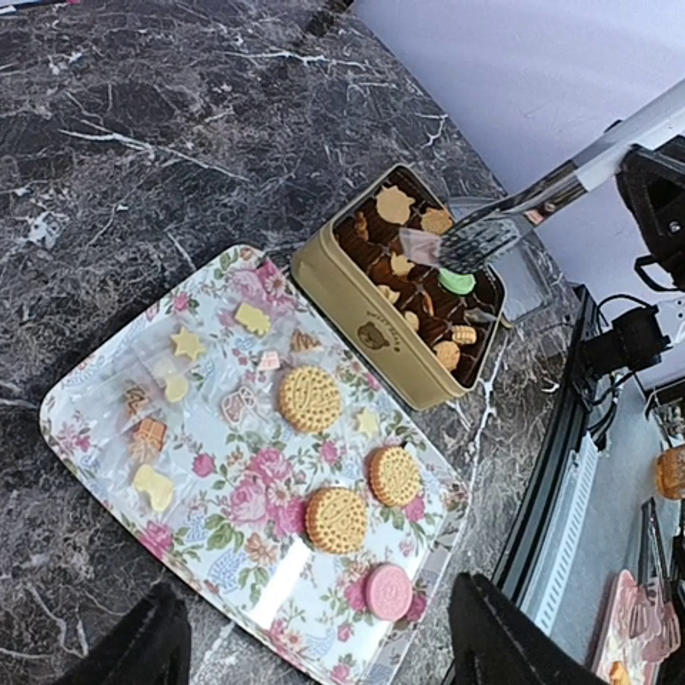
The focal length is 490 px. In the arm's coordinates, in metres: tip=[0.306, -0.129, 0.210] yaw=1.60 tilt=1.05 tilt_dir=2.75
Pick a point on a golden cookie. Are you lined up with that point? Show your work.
Golden cookie: at (337, 510)
Where the gripper would land, going straight down: (115, 581)
Error right in the image ≈ 0.144 m
Error up in the image ≈ 0.057 m
Image right, in the arm's axes = (cos(yaw), sin(yaw)) = (cos(1.60), sin(1.60)) = (-0.029, 1.000)
Image up, in the arm's axes = (-sin(yaw), cos(yaw)) = (-1.000, -0.029)
Move = error right * image right + error up * image up = 0.144 * (-0.029, 1.000) + 0.057 * (-1.000, -0.029) = (-0.061, 0.142) m
Target = tip + move = (0.306, -0.129) + (-0.061, 0.142) = (0.245, 0.013) m
Distance to move = sqrt((-0.061)^2 + 0.142^2) = 0.155 m
Lined up (within 0.02 m)? 0.155 >= 0.02, so no
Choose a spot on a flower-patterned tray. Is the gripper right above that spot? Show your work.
Flower-patterned tray: at (244, 471)
Where the gripper would land, going straight down: (115, 581)
Error right in the image ≈ 0.076 m
Error up in the image ≈ 0.078 m
Image right, in the arm's axes = (cos(yaw), sin(yaw)) = (cos(1.60), sin(1.60)) = (-0.029, 1.000)
Image up, in the arm's axes = (-sin(yaw), cos(yaw)) = (-1.000, -0.029)
Move = error right * image right + error up * image up = 0.076 * (-0.029, 1.000) + 0.078 * (-1.000, -0.029) = (-0.080, 0.074) m
Target = tip + move = (0.306, -0.129) + (-0.080, 0.074) = (0.226, -0.055) m
Distance to move = sqrt((-0.080)^2 + 0.074^2) = 0.109 m
Lined up (within 0.02 m)? 0.109 >= 0.02, so no
